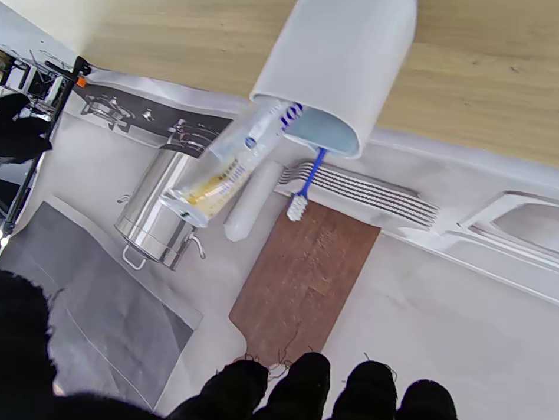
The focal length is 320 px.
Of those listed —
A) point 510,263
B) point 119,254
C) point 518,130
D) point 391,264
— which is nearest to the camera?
point 518,130

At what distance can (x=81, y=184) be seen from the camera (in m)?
0.86

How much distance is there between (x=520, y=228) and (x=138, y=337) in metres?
0.66

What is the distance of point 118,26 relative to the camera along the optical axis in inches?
21.84

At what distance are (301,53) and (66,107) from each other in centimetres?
102.8

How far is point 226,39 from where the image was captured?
43.9 centimetres

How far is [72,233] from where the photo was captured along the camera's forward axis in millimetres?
815

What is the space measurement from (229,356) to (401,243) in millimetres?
344

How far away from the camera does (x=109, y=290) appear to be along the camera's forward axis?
0.69 meters

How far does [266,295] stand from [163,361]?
0.24 m

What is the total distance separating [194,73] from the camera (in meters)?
0.62

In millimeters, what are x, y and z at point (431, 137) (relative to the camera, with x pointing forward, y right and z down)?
(463, 207, -99)

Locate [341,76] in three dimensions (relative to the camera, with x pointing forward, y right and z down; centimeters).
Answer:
(22.6, 4.2, -9.0)

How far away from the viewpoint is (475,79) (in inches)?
12.31

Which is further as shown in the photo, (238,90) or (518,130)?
(238,90)

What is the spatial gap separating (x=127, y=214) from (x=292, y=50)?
2.051 ft

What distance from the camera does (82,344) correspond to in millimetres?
680

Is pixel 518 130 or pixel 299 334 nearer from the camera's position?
pixel 518 130

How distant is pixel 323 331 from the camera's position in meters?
0.52

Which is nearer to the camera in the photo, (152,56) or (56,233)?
(152,56)

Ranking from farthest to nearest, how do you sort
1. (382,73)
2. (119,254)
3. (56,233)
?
(56,233)
(119,254)
(382,73)

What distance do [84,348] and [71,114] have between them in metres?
0.69

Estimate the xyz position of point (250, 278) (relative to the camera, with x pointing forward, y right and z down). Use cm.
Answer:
(57.3, -5.2, 12.3)
